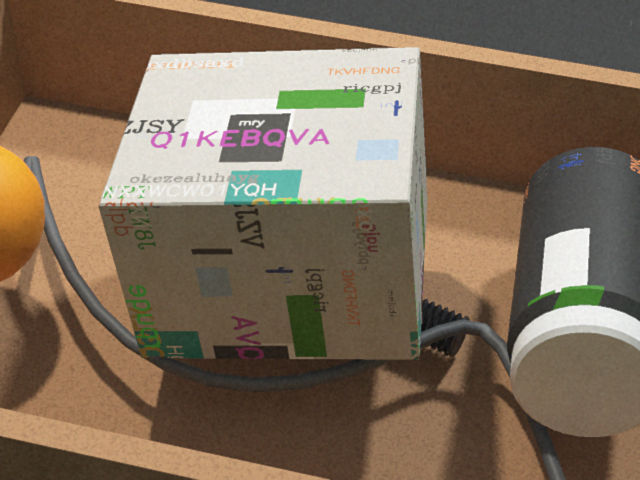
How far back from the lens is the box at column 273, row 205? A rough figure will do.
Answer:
439 millimeters
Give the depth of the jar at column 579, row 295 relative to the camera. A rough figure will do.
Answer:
462 millimeters
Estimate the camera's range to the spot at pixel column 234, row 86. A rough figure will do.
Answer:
494 millimeters
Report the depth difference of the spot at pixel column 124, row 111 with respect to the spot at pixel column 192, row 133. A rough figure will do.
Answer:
175 millimeters
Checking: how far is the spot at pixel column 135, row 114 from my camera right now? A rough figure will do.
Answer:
487 millimeters
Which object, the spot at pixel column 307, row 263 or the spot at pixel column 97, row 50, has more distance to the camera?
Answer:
the spot at pixel column 97, row 50
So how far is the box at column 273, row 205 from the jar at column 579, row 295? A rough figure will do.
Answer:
121 millimeters
